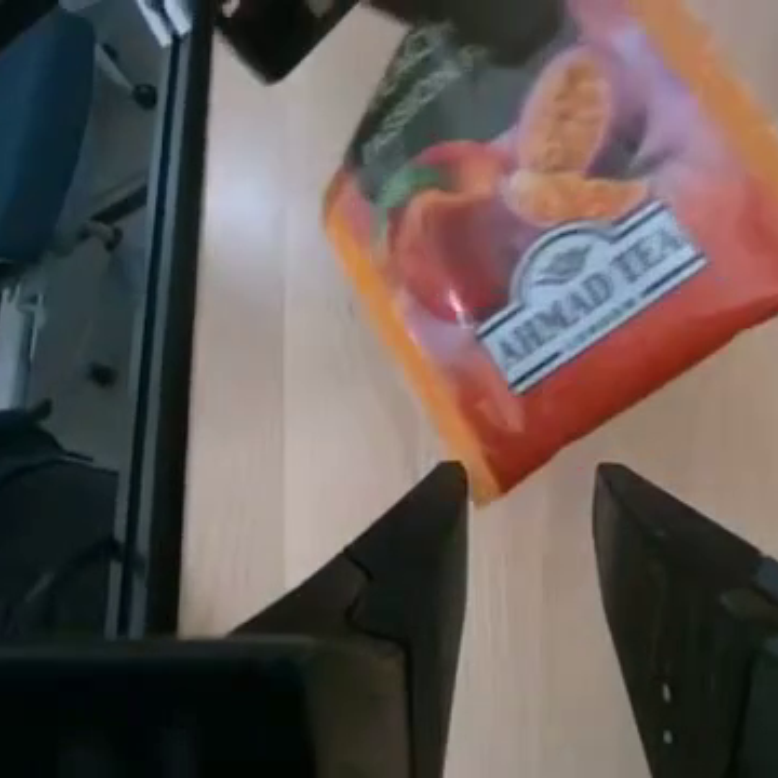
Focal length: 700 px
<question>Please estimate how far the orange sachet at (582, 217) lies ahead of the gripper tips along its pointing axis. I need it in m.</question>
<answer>0.009</answer>
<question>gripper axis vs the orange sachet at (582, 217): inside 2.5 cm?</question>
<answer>No.</answer>
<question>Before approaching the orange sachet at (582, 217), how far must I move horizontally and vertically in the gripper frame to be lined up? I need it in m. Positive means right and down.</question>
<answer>0.006, -0.043</answer>
